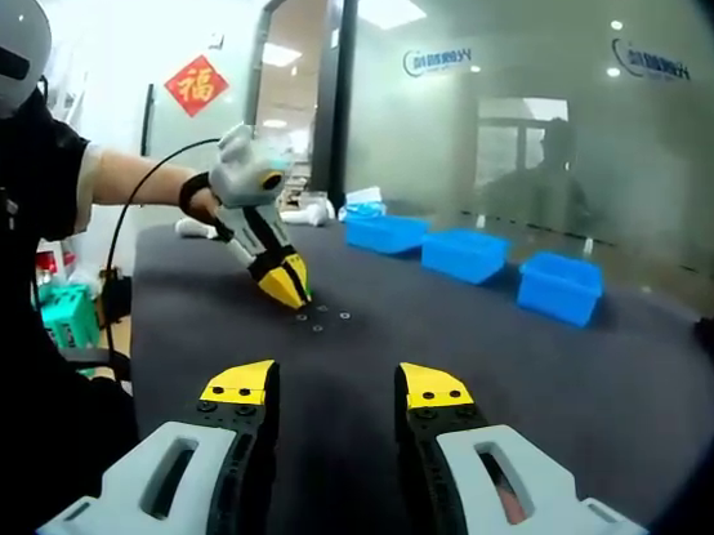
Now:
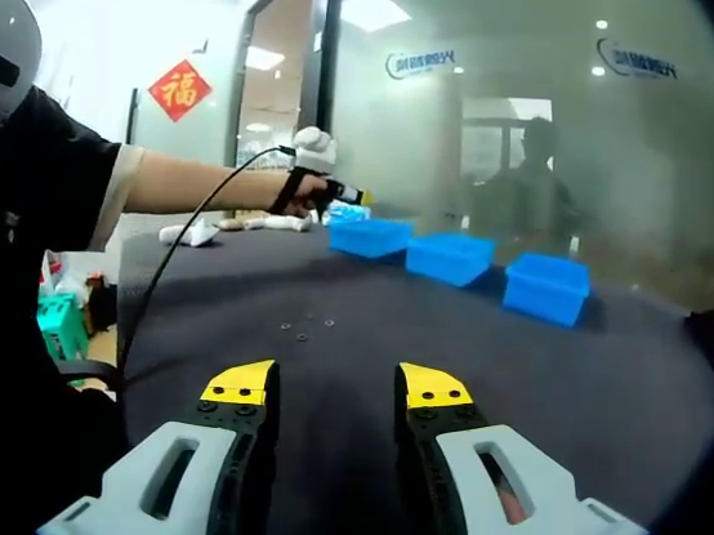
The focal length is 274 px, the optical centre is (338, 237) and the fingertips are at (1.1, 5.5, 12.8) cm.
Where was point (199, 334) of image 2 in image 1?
[211, 327]
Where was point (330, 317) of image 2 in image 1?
[346, 310]
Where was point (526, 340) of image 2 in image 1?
[538, 339]
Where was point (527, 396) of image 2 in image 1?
[536, 395]
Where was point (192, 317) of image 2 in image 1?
[206, 310]
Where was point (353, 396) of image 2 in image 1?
[359, 393]
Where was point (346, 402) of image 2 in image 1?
[350, 400]
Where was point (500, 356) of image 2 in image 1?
[512, 354]
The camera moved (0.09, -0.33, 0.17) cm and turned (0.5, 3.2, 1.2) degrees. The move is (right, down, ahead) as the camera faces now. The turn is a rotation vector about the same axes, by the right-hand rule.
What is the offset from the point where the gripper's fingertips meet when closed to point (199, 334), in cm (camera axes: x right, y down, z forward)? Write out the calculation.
Same point in image 1: (211, 327)
Lens distortion: too large to triangulate
Depth ≈ 21.6 cm
Right of the camera ≈ -12.8 cm
Down from the camera ≈ 8.9 cm
Offset = (right, down, depth) - fingertips = (-12.8, 8.9, 21.6) - (1.1, 5.5, 12.8) = (-13.9, 3.4, 8.8) cm
Is that point where the fingertips would close? no
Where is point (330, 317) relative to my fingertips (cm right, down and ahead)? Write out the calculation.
Same point in image 1: (346, 310)
Lens distortion: small
With the camera's turn undone = (346, 310) rotated by (-0.5, -3.2, -1.2) degrees = (332, 313)
Parallax in y = 313 - 317 = -4 px, too small to triangulate
Depth ≈ 28.0 cm
Right of the camera ≈ -0.8 cm
Down from the camera ≈ 8.4 cm
Offset = (right, down, depth) - fingertips = (-0.8, 8.4, 28.0) - (1.1, 5.5, 12.8) = (-1.9, 2.9, 15.2) cm
Is that point where the fingertips would close? no
